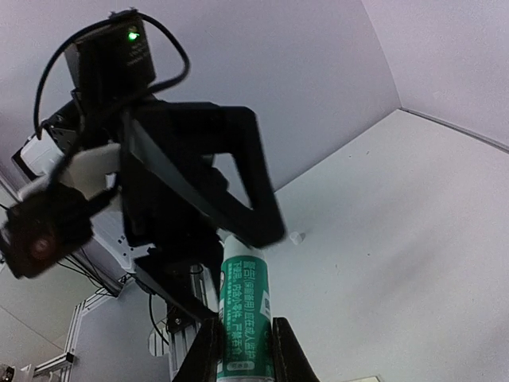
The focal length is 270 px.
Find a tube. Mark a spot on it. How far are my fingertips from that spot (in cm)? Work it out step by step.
Where the fingertips would meet: at (247, 331), depth ≈ 9.3 cm
Tube: at (244, 302), depth ≈ 9.2 cm
Ahead = object depth − fingertip depth = 9.2 − 9.3 = -0.1 cm
Right of the fingertips ≈ -0.1 cm
Down from the fingertips ≈ -1.3 cm
Straight-line distance = √(ahead² + right² + down²) = √((-0.1)² + (-0.1)² + (-1.3)²) = 1.3 cm
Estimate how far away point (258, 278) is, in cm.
10.0
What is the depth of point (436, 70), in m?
0.505
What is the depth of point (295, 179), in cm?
73.5
